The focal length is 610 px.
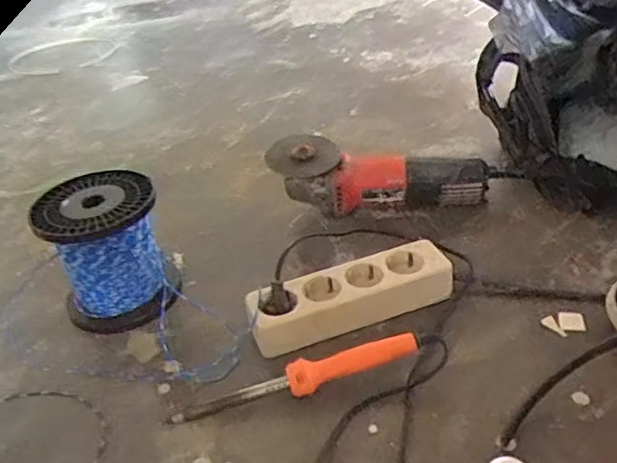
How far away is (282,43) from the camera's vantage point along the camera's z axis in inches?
55.86

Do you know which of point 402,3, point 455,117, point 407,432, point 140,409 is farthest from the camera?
point 402,3

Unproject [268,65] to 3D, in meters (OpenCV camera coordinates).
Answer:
(-0.084, -0.350, 1.282)

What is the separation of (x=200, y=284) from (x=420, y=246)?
246mm

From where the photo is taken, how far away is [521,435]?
47.7cm

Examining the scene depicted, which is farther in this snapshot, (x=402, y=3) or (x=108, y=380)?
(x=402, y=3)

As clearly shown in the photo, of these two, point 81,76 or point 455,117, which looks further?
point 81,76

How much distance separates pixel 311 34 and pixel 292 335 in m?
1.084

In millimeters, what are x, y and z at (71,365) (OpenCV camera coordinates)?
(-228, 128, 586)

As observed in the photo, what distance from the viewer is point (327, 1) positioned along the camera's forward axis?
1.707 metres

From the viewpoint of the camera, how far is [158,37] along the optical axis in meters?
1.490

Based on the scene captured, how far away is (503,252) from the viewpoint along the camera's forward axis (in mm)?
675

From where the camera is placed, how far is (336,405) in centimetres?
51.7

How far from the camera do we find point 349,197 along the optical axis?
0.734 m

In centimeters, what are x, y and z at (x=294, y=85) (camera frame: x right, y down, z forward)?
(-2.6, -27.4, 114.6)

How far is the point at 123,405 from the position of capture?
54.4cm

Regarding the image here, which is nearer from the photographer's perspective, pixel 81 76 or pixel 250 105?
pixel 250 105

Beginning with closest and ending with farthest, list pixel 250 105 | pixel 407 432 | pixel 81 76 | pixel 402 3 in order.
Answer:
pixel 407 432, pixel 250 105, pixel 81 76, pixel 402 3

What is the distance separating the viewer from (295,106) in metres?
1.065

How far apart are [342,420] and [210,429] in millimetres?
110

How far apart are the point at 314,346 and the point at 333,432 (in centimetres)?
10.4

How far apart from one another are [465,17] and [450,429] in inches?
46.59

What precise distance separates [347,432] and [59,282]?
0.386 meters
